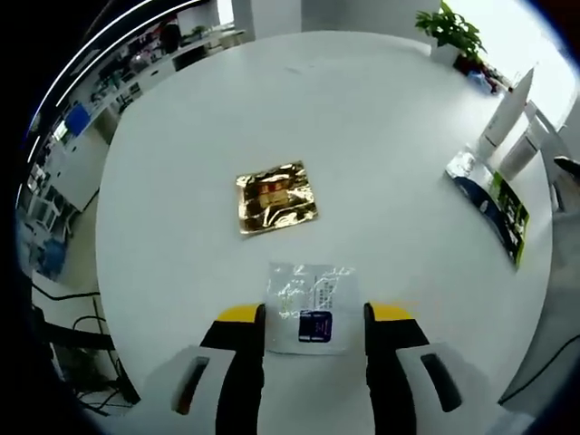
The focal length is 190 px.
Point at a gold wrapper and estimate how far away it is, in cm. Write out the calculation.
Position in the image: (276, 197)
Opposite edges: (238, 207), (311, 189)
Size in pixels = √((311 − 238)² + (207 − 189)²) = 75 px
Actual size ≈ 6.5 cm
Depth = focal length × actual size / size in pixels = 190 × 6.5 / 75 = 16.5 cm
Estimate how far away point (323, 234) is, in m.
0.15
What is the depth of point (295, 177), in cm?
16.9
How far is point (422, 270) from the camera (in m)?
0.13
